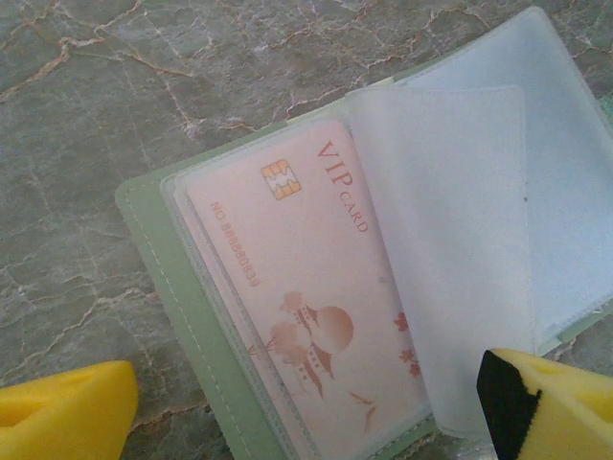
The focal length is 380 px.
<question>Tell me the sideways distance I'd have to cover to line up with the wallet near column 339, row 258. [cm]</question>
<answer>1.0 cm to the right to line up with the wallet.</answer>
<question>Tell me the sideways distance I'd have to cover to line up with the pale pink credit card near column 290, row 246. [cm]</question>
<answer>0.5 cm to the left to line up with the pale pink credit card.</answer>
<question>what's the forward distance to the pale pink credit card from the fingertips along the approach axis
[cm]</question>
<answer>Still 3.0 cm.</answer>
<question>Would a 1 cm advance of the TCP along its approach vector fall short of the wallet? True or false?</question>
<answer>true</answer>
<question>Up-down offset from the TCP line to the pale pink credit card, per the wrist camera in cm?</question>
<answer>A correction of 1.9 cm up.</answer>
